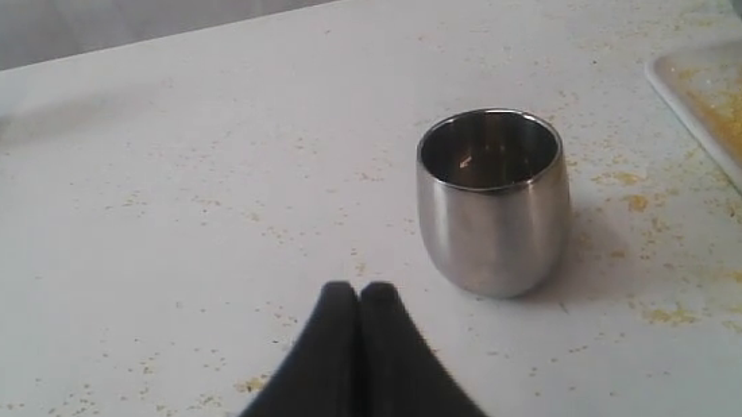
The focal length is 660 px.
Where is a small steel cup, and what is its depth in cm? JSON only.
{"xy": [490, 204], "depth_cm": 28.3}
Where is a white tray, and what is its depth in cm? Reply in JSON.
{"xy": [694, 78], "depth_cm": 45.6}
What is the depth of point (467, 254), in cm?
30.3
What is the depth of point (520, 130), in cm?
32.5
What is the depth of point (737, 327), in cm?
28.7
